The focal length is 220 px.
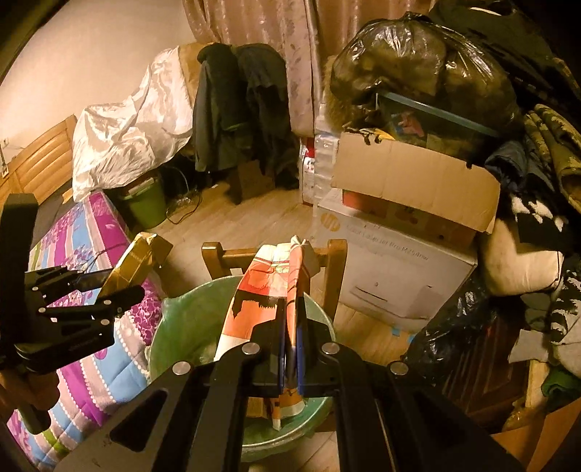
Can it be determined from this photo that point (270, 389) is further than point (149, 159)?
No

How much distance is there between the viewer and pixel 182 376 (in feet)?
0.198

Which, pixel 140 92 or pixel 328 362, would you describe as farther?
pixel 140 92

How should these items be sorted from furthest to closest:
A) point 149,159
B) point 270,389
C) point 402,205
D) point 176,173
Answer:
point 176,173
point 149,159
point 402,205
point 270,389

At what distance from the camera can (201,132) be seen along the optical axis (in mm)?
978

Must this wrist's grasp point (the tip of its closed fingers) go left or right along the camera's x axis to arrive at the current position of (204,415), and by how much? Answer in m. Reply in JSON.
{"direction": "left", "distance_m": 0.024}

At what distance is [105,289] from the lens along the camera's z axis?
0.500ft

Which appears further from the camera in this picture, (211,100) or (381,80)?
(211,100)

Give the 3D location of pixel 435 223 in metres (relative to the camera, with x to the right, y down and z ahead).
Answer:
(0.374, -0.062, 0.484)

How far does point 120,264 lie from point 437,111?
0.513m

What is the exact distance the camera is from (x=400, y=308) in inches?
27.05

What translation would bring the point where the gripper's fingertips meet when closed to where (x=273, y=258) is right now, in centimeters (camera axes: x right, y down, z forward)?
(-1.2, -2.9, 1.6)

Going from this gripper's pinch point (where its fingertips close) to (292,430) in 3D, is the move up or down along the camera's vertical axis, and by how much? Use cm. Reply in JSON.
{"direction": "down", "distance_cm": 15.1}

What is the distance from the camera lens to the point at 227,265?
0.392 metres

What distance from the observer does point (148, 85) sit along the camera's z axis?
1122 millimetres

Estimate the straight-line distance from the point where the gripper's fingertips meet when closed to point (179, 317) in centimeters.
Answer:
24.0

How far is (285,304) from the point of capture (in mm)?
116

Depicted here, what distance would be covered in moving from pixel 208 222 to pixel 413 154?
1.226 meters

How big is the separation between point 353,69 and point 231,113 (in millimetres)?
791

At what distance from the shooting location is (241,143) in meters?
1.070

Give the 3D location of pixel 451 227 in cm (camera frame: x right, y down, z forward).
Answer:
(41.7, -5.0, 46.3)

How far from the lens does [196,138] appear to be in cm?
100.9

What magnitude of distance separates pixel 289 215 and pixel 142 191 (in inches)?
37.20

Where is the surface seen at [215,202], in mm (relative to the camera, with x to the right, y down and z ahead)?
(-528, -318, 1497)

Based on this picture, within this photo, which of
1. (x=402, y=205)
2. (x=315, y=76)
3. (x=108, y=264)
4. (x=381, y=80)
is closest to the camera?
(x=381, y=80)

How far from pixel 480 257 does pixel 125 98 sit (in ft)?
7.666

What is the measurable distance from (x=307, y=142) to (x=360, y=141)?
801 mm
